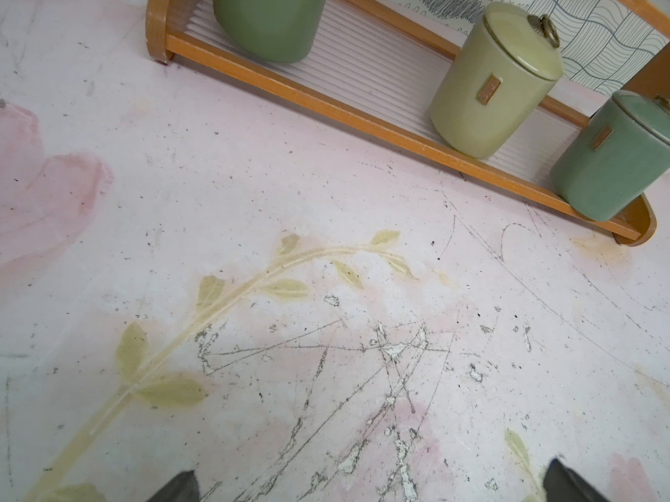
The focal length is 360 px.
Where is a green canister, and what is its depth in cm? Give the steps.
Position in the image: (266, 10)
Opposite edges: (217, 20), (319, 20)
Size in pixels = 319 - 217 = 102 px
Actual size: about 7.0 cm
Depth = focal length * actual size / size in pixels = 360 * 7.0 / 102 = 24.7 cm
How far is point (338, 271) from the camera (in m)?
0.24
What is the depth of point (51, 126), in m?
0.20
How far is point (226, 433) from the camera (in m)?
0.17
